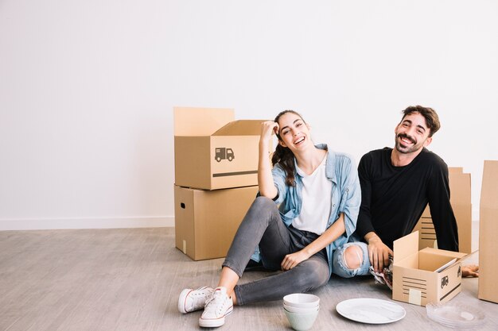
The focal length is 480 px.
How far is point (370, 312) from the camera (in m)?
1.831
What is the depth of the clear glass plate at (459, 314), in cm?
178.9
